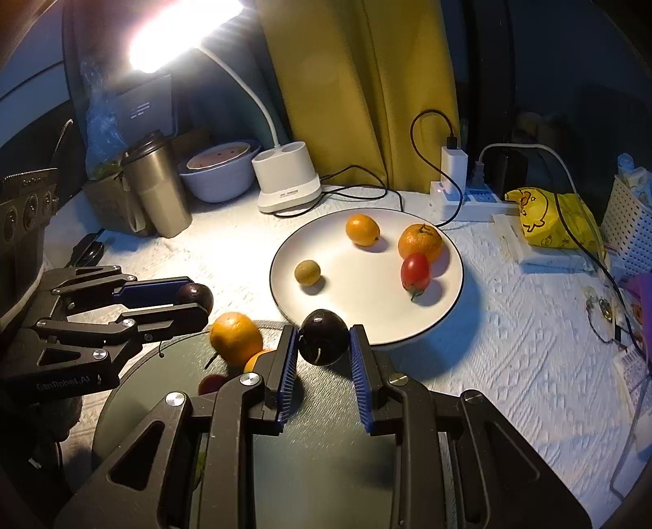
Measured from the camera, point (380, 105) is 0.291 m away.
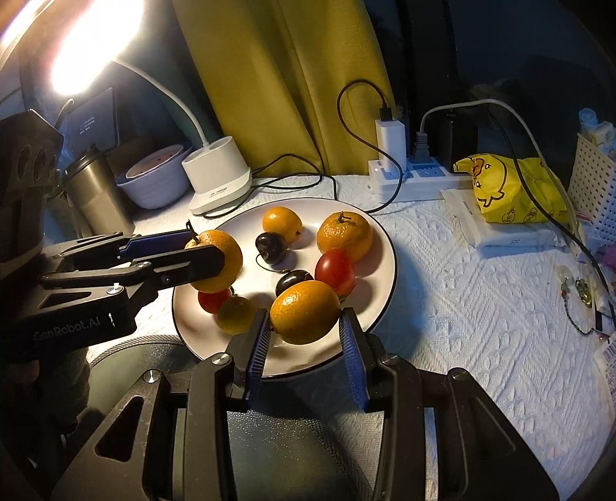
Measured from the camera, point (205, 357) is 0.127 m away.
